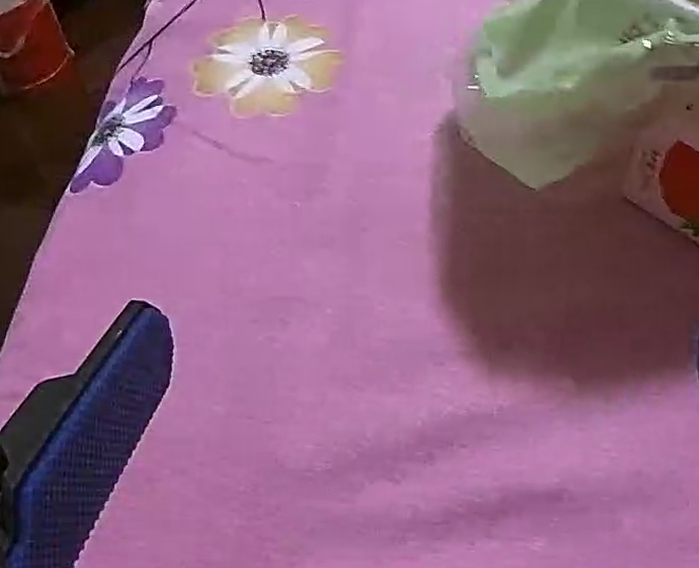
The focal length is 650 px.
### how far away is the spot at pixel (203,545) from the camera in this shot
17.8 centimeters.

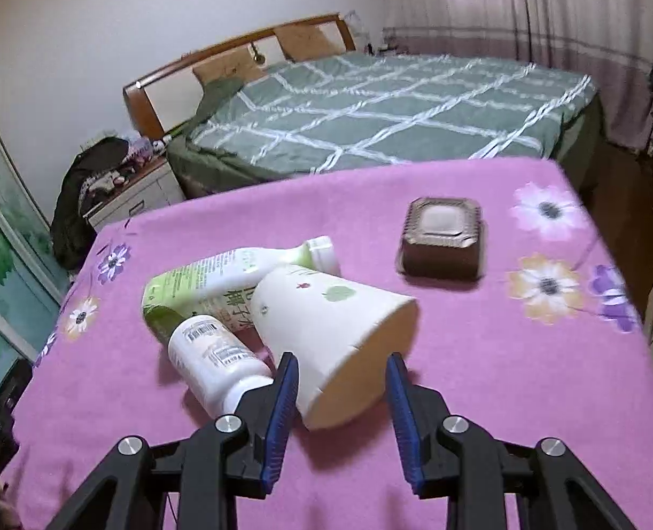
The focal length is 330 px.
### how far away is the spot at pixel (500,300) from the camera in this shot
20.5 centimeters.

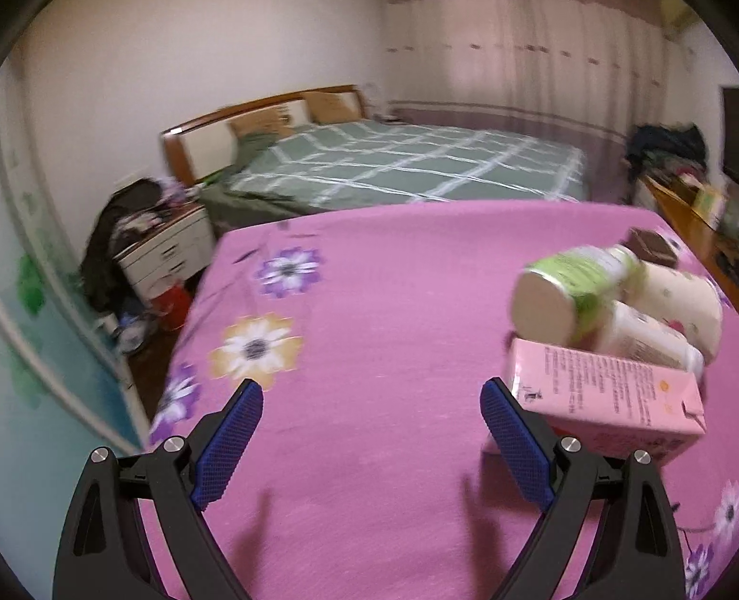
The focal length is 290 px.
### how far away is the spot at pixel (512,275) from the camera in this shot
22.7 centimeters.

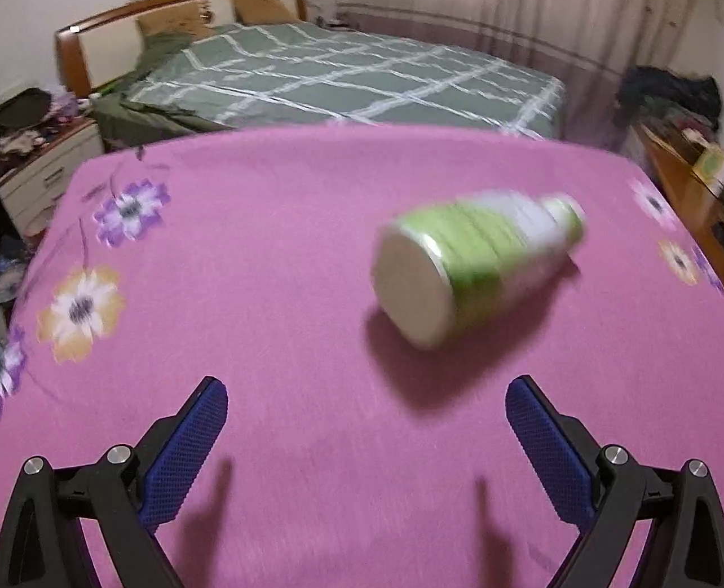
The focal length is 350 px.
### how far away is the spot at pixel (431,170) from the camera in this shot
25.2 centimeters.

